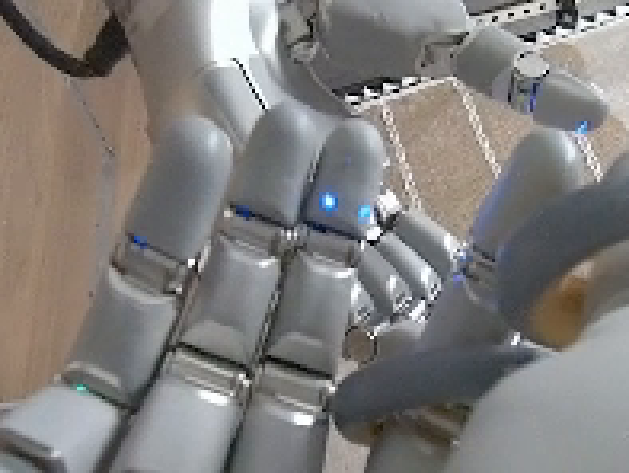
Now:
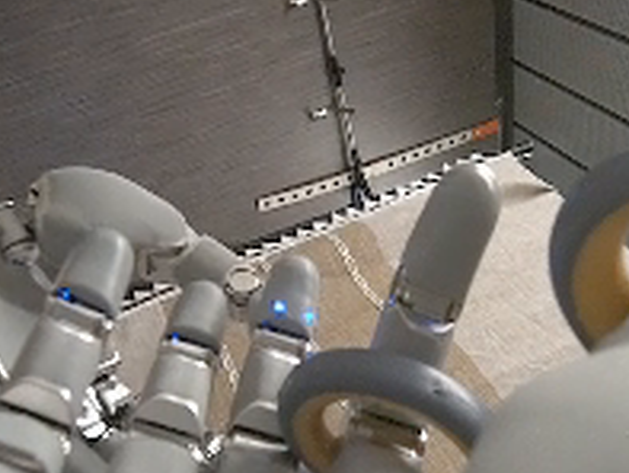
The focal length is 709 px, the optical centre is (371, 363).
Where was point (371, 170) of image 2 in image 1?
out of view
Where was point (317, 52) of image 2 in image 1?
out of view
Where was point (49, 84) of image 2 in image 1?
out of view
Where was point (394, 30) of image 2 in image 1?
out of view
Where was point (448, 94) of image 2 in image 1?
out of view
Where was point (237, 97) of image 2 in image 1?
out of view
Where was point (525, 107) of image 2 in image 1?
out of view
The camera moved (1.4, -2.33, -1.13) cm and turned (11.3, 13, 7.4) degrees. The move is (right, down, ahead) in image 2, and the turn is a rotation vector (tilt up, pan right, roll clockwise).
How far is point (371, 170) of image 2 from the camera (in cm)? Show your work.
Match in image 1: out of view, so can't triangulate
Depth ≈ 236.7 cm
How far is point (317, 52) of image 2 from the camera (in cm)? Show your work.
Match in image 1: out of view, so can't triangulate
Depth ≈ 208.7 cm
